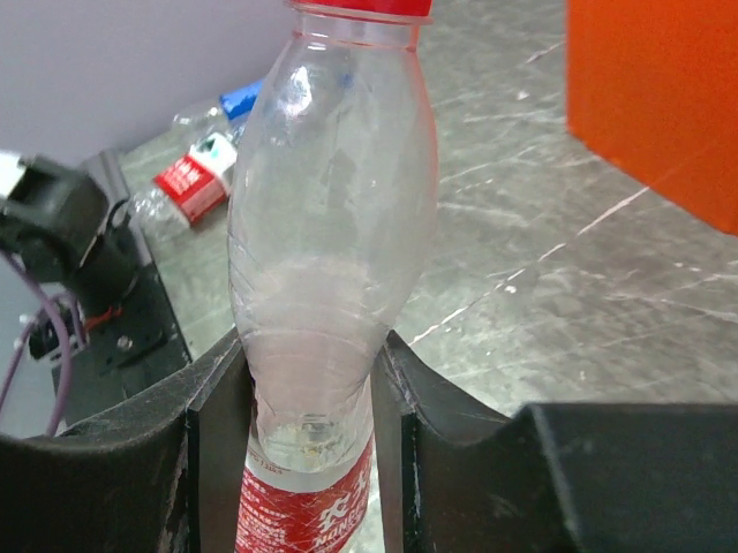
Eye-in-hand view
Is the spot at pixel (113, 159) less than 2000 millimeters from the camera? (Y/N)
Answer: Y
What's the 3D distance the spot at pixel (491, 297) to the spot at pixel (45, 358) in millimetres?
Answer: About 424 millimeters
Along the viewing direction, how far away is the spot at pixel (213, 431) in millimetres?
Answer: About 92 millimeters
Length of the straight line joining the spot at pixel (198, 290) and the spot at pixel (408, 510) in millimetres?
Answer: About 450 millimeters
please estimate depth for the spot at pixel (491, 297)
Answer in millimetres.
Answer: About 406 millimeters
